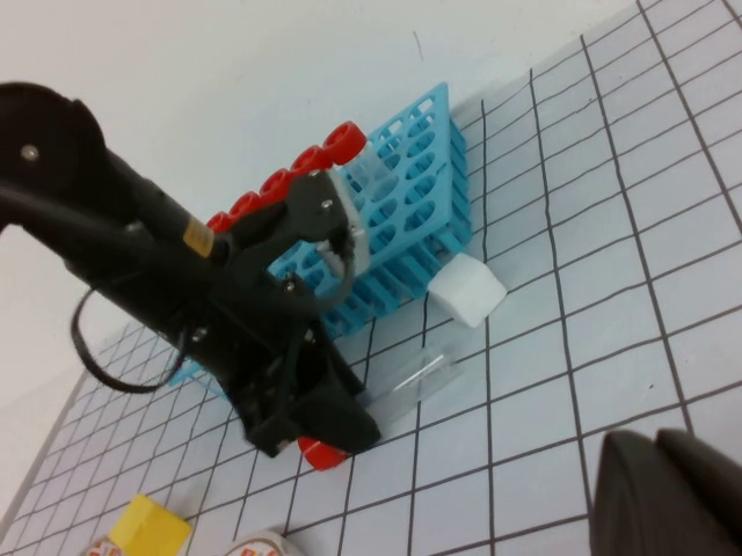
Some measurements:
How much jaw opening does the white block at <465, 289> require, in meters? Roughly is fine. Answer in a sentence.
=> A grasp on the white block at <465, 289> requires a jaw opening of about 0.04 m.
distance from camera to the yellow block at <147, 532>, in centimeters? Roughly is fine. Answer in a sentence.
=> The yellow block at <147, 532> sits 46 cm from the camera.
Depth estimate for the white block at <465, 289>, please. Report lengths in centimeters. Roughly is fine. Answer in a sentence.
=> The distance from the camera to the white block at <465, 289> is 41 cm.
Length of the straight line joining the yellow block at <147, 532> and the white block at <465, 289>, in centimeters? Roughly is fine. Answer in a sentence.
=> The actual distance between the yellow block at <147, 532> and the white block at <465, 289> is close to 26 cm.
